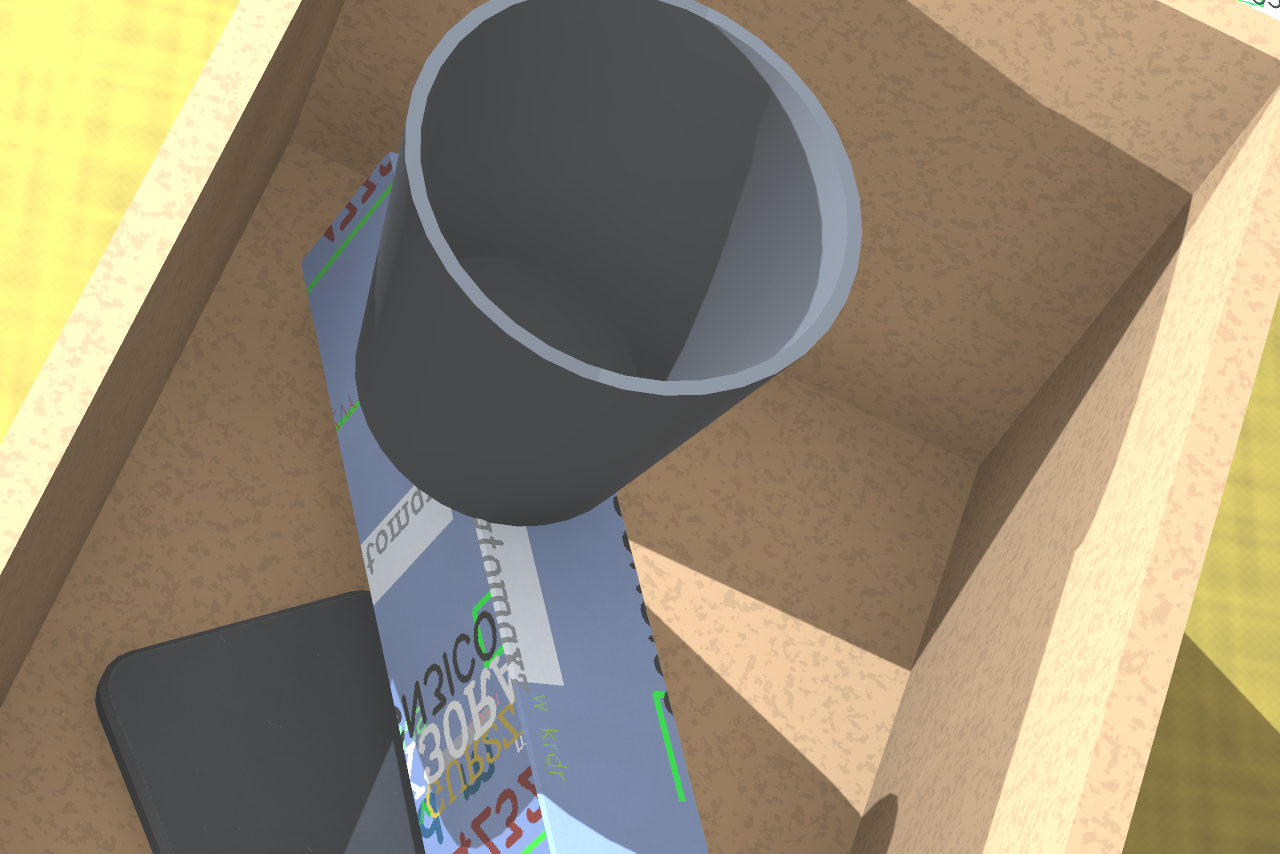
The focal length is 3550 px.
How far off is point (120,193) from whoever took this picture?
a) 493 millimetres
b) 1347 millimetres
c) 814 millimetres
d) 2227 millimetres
c
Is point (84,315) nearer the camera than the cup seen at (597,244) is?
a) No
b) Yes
b
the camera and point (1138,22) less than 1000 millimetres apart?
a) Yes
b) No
a
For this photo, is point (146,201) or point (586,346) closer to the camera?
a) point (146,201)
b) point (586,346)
a
